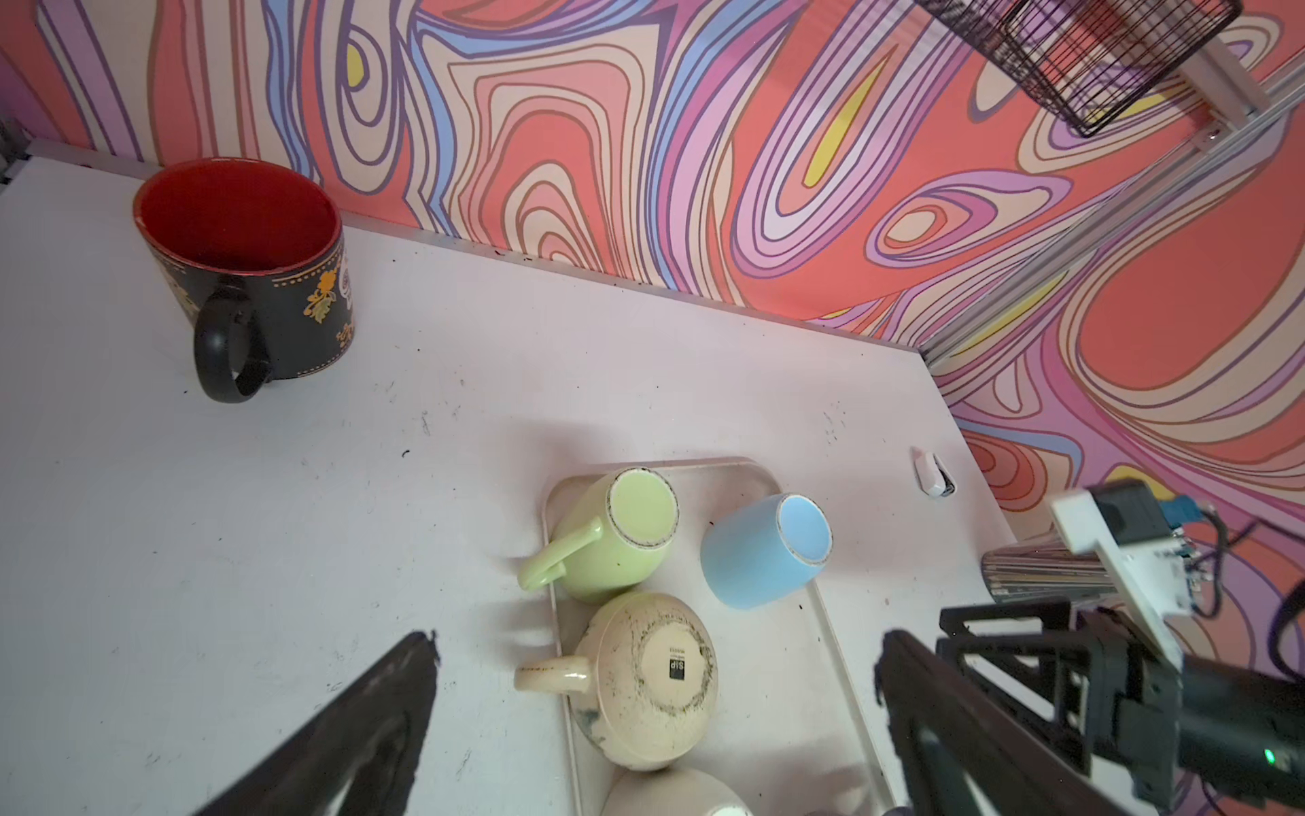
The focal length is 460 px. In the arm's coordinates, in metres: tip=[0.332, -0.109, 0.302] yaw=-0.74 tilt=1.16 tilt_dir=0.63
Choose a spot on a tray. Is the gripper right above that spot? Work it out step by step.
Tray: pixel (786, 746)
Spot straight below the gripper: (468, 739)
Gap right in the image ≈ 0.256 m
Gap up in the image ≈ -0.002 m
Image right, in the arm's axes = (cos(yaw), sin(yaw)) = (cos(-0.74), sin(-0.74)) = (0.738, -0.674)
Image up, in the arm's axes = (-sin(yaw), cos(yaw)) = (0.674, 0.738)
Move = gap right × image right + gap up × image up = 0.256 × (0.738, -0.674) + (-0.002) × (0.674, 0.738) = (0.188, -0.174) m
Target = tip + move = (0.332, -0.109) + (0.188, -0.174) = (0.520, -0.283) m
Distance to move = √(0.188² + (-0.174)²) = 0.256 m
Lined up (within 0.02 m)? 0.256 ≥ 0.02, so no
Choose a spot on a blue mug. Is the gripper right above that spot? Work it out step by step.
Blue mug: pixel (768, 548)
Spot straight below the gripper: (468, 739)
Gap right in the image ≈ 0.192 m
Gap up in the image ≈ 0.117 m
Image right, in the arm's axes = (cos(yaw), sin(yaw)) = (cos(-0.74), sin(-0.74)) = (0.738, -0.674)
Image up, in the arm's axes = (-sin(yaw), cos(yaw)) = (0.674, 0.738)
Move = gap right × image right + gap up × image up = 0.192 × (0.738, -0.674) + 0.117 × (0.674, 0.738) = (0.221, -0.043) m
Target = tip + move = (0.332, -0.109) + (0.221, -0.043) = (0.553, -0.152) m
Distance to move = √(0.221² + (-0.043)²) = 0.225 m
Lined up (within 0.02 m)? 0.225 ≥ 0.02, so no
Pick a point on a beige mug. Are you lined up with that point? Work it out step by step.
Beige mug: pixel (636, 678)
Spot straight below the gripper: (468, 739)
Gap right in the image ≈ 0.080 m
Gap up in the image ≈ 0.026 m
Image right, in the arm's axes = (cos(yaw), sin(yaw)) = (cos(-0.74), sin(-0.74)) = (0.738, -0.674)
Image up, in the arm's axes = (-sin(yaw), cos(yaw)) = (0.674, 0.738)
Move = gap right × image right + gap up × image up = 0.080 × (0.738, -0.674) + 0.026 × (0.674, 0.738) = (0.077, -0.035) m
Target = tip + move = (0.332, -0.109) + (0.077, -0.035) = (0.409, -0.144) m
Distance to move = √(0.077² + (-0.035)²) = 0.085 m
Lined up (within 0.02 m)? 0.085 ≥ 0.02, so no
